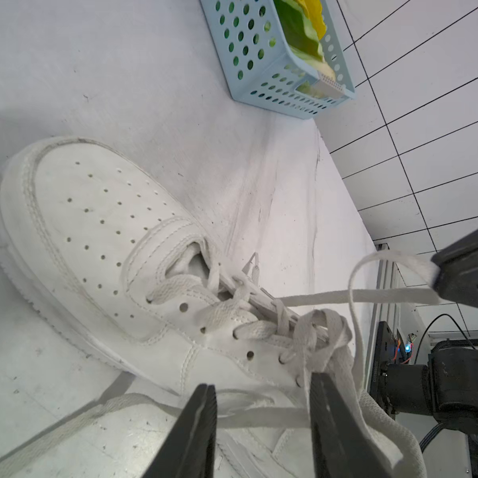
To be level with the pale blue perforated plastic basket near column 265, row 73, the gripper must still advance 246 mm.
To be level with the shoe, the gripper must still advance 39 mm.
The left-right offset of the pale blue perforated plastic basket with respect to the end effector is 17 mm right.
In the wrist camera view, aligning the jaws with the shoe takes a move of 63 mm left and 32 mm up.
